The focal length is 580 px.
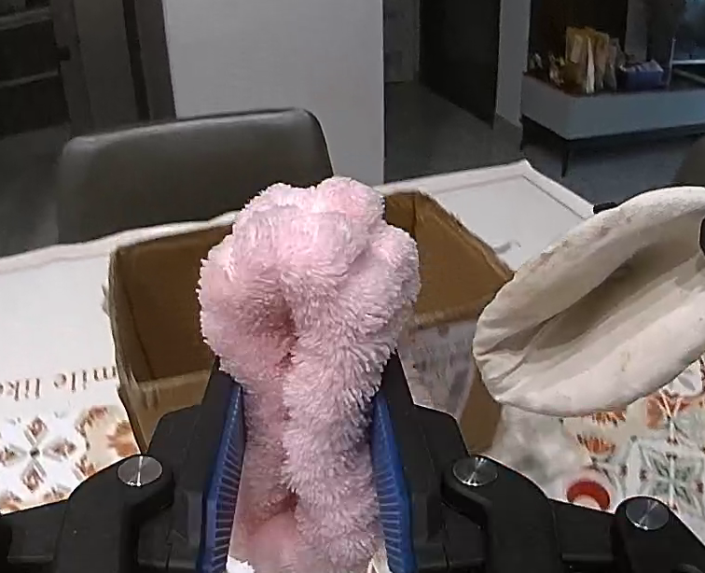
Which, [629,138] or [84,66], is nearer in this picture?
[84,66]

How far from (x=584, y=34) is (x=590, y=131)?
442 mm

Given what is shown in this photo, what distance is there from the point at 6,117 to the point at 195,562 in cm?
358.6

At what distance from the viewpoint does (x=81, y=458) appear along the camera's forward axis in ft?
1.323

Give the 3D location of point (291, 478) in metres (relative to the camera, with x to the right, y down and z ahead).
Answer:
(-0.011, 0.038, 0.108)

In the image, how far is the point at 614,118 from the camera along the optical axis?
2.408 metres

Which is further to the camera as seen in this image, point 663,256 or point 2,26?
point 2,26

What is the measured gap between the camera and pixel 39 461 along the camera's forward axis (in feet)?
1.295

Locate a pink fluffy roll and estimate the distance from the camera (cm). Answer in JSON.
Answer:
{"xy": [309, 331], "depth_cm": 10.1}

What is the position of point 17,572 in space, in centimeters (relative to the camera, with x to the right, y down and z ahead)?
(-4.7, 4.3, 6.5)

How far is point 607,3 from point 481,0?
704 millimetres

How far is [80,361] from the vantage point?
0.493 metres

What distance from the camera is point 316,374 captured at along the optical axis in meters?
0.102

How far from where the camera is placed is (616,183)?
7.788 feet

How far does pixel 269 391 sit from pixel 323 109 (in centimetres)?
153.6

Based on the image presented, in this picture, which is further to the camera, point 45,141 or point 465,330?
point 45,141

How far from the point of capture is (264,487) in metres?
0.113

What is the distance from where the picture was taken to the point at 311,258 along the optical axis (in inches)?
3.91
